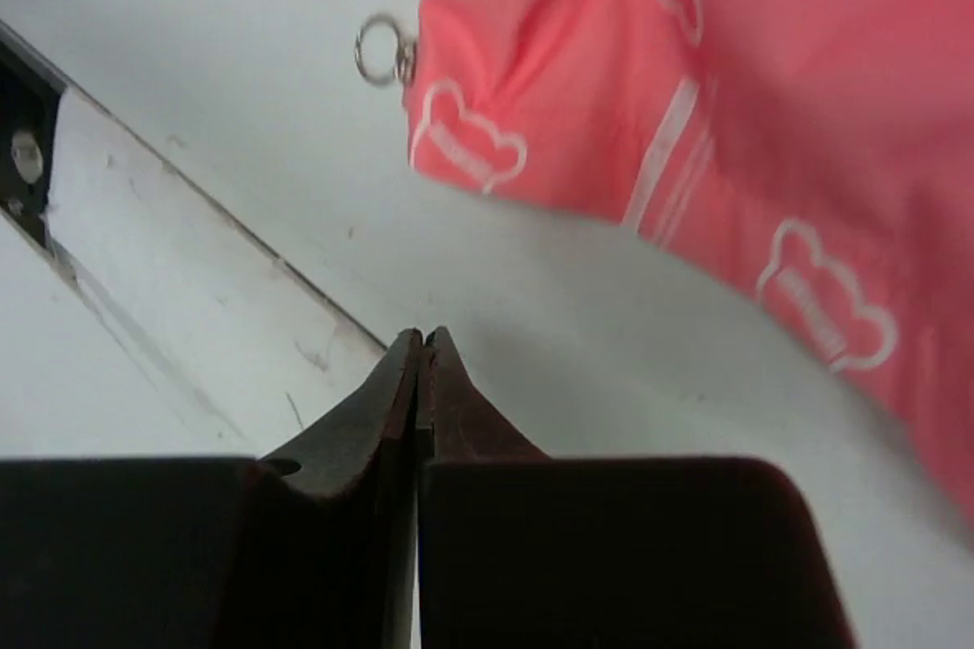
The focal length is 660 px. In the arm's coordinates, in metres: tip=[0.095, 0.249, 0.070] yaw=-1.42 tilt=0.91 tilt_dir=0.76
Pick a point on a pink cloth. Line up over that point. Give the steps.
Pink cloth: at (712, 53)
Spot straight below the gripper: (534, 299)
Error right in the picture ≈ 0.051 m
Error up in the picture ≈ 0.062 m
Picture right, in the arm's axes = (cos(yaw), sin(yaw)) = (cos(-1.42), sin(-1.42)) = (0.150, -0.989)
Picture up, in the arm's axes = (-sin(yaw), cos(yaw)) = (0.989, 0.150)
Move = error right × picture right + error up × picture up = 0.051 × (0.150, -0.989) + 0.062 × (0.989, 0.150) = (0.069, -0.041) m
Target = tip + move = (0.095, 0.249) + (0.069, -0.041) = (0.164, 0.208) m
Length of the move = √(0.069² + (-0.041)²) = 0.080 m
Lined up to begin with (within 0.02 m)? 0.080 ≥ 0.02, so no
